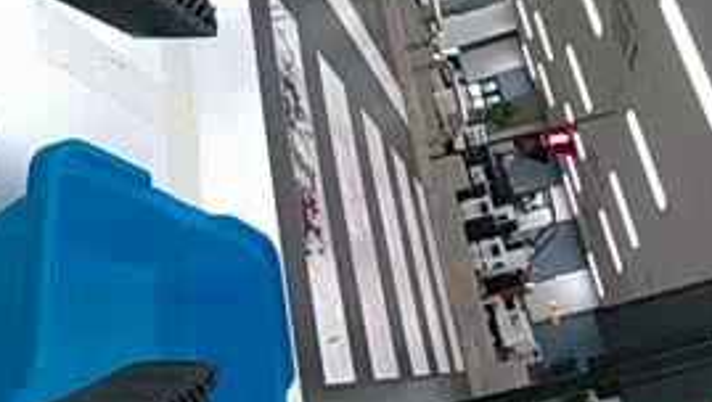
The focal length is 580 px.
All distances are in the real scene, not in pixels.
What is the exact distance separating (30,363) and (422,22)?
7722 millimetres

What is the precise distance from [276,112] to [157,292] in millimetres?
2553

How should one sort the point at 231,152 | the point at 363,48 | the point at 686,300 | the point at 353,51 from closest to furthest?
1. the point at 231,152
2. the point at 686,300
3. the point at 353,51
4. the point at 363,48

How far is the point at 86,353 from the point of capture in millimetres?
380

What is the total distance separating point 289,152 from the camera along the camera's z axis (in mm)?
2957

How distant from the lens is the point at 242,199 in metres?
0.639

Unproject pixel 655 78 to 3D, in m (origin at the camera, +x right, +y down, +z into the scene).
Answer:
(2.851, -1.178, 5.156)

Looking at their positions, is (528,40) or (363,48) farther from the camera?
(528,40)

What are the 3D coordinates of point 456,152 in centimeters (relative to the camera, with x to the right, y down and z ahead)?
(131.4, -63.5, 734.8)

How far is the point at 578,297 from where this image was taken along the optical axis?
8360 millimetres

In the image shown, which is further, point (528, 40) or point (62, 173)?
point (528, 40)

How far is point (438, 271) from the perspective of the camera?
6.358 m

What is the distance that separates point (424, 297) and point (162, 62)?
15.597 feet

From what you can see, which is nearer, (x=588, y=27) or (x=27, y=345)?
(x=27, y=345)

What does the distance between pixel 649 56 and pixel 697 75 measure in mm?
1050

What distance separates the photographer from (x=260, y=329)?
0.464 m

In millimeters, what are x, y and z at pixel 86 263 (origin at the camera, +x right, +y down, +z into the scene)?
(-174, 41, 399)

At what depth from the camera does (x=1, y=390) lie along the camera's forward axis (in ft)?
0.857

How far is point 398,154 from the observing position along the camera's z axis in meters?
5.788

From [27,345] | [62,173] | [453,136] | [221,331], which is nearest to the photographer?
[27,345]

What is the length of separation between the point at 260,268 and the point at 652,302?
4.739 ft

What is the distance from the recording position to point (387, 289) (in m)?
4.013

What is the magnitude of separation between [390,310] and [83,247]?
12.045 feet
